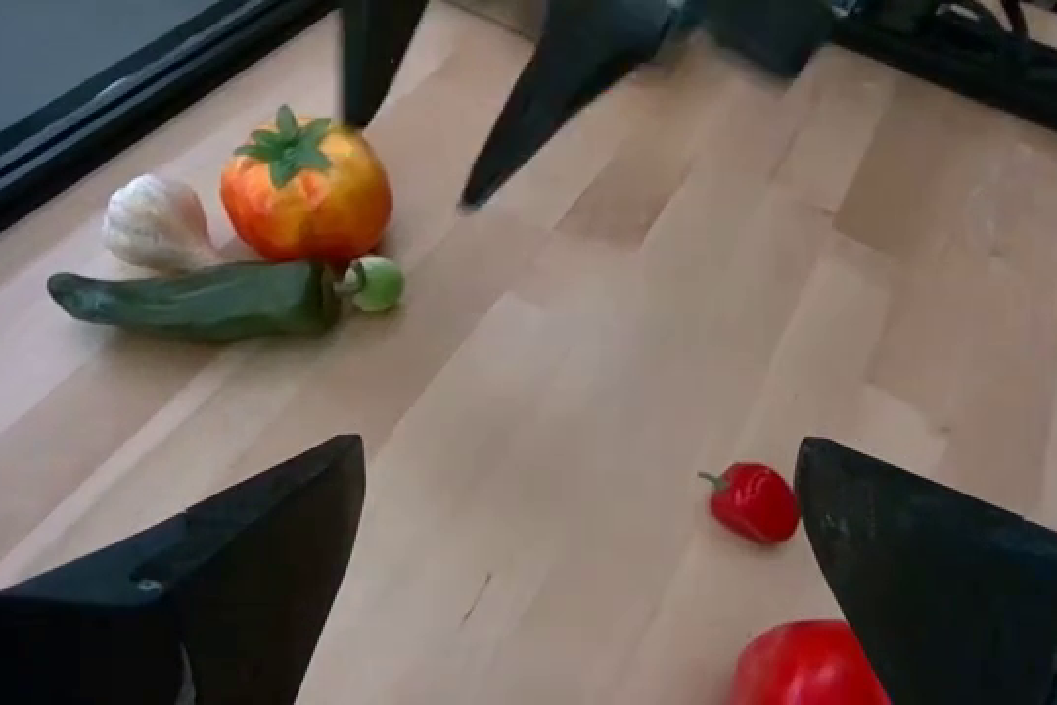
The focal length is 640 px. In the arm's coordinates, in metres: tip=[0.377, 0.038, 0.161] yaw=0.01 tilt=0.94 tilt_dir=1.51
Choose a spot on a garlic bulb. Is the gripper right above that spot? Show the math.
Garlic bulb: pixel (155, 232)
Going straight down, the gripper lands at: (511, 647)
Gap right in the picture ≈ -0.176 m
Gap up in the picture ≈ 0.175 m
Picture right, in the arm's axes = (cos(yaw), sin(yaw)) = (cos(0.01), sin(0.01)) = (1.000, 0.010)
Picture up, in the arm's axes = (-sin(yaw), cos(yaw)) = (-0.010, 1.000)
Move = gap right × picture right + gap up × picture up = -0.176 × (1.000, 0.010) + 0.175 × (-0.010, 1.000) = (-0.178, 0.173) m
Target = tip + move = (0.377, 0.038) + (-0.178, 0.173) = (0.199, 0.211) m
Length of the move = √((-0.178)² + 0.173²) = 0.248 m
Lined up (within 0.02 m)? 0.248 ≥ 0.02, so no
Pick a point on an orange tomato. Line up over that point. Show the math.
Orange tomato: pixel (308, 194)
Going straight down, the gripper lands at: (511, 647)
Gap right in the picture ≈ -0.101 m
Gap up in the picture ≈ 0.181 m
Picture right, in the arm's axes = (cos(yaw), sin(yaw)) = (cos(0.01), sin(0.01)) = (1.000, 0.010)
Picture up, in the arm's axes = (-sin(yaw), cos(yaw)) = (-0.010, 1.000)
Move = gap right × picture right + gap up × picture up = -0.101 × (1.000, 0.010) + 0.181 × (-0.010, 1.000) = (-0.103, 0.180) m
Target = tip + move = (0.377, 0.038) + (-0.103, 0.180) = (0.274, 0.218) m
Length of the move = √((-0.103)² + 0.180²) = 0.207 m
Lined up already (within 0.02 m)? 0.207 ≥ 0.02, so no
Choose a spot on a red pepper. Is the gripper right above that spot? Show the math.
Red pepper: pixel (750, 500)
Going straight down, the gripper lands at: (511, 647)
Gap right in the picture ≈ 0.100 m
Gap up in the picture ≈ 0.055 m
Picture right, in the arm's axes = (cos(yaw), sin(yaw)) = (cos(0.01), sin(0.01)) = (1.000, 0.010)
Picture up, in the arm's axes = (-sin(yaw), cos(yaw)) = (-0.010, 1.000)
Move = gap right × picture right + gap up × picture up = 0.100 × (1.000, 0.010) + 0.055 × (-0.010, 1.000) = (0.099, 0.056) m
Target = tip + move = (0.377, 0.038) + (0.099, 0.056) = (0.476, 0.094) m
Length of the move = √(0.099² + 0.056²) = 0.114 m
Lined up (within 0.02 m)? 0.114 ≥ 0.02, so no
